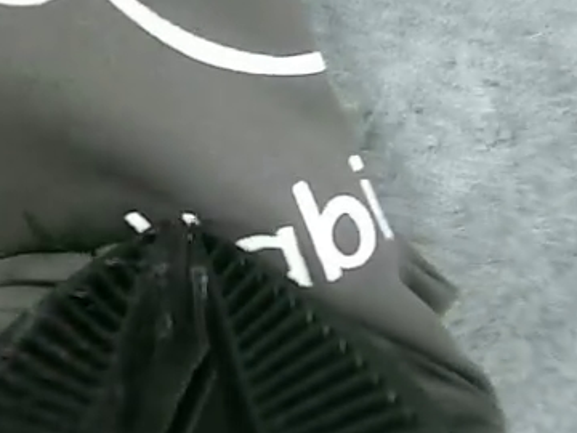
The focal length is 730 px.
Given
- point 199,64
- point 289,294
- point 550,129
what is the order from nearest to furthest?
1. point 289,294
2. point 199,64
3. point 550,129

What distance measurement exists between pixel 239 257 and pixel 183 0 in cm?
5.0

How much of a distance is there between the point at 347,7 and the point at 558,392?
118 mm

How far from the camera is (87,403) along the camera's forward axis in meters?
0.090

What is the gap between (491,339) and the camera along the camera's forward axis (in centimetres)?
19.0

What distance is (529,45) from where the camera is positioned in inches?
6.02

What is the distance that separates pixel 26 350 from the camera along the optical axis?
0.318 feet

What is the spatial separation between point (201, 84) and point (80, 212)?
3.7cm

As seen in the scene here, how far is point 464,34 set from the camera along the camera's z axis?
0.151 metres

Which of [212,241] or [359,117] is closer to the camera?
[212,241]

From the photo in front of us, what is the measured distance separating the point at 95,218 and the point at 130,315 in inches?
1.87

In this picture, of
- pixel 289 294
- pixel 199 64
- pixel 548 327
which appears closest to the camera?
pixel 289 294

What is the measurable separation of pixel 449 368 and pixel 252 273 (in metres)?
0.072

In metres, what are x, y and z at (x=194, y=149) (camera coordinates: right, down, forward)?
(-0.018, -0.013, 0.142)

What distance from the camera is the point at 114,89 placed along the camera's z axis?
13.5 centimetres

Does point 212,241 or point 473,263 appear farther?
point 473,263

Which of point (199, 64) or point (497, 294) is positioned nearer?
point (199, 64)

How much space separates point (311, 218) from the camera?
0.494 feet

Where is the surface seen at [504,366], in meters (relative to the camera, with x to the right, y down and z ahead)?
(0.054, 0.038, 0.195)

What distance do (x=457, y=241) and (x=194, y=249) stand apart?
7.3cm

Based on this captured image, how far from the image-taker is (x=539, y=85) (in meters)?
0.157

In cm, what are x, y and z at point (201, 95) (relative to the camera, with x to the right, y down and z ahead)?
(-1.7, -2.3, 13.9)

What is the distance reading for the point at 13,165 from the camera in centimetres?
14.0
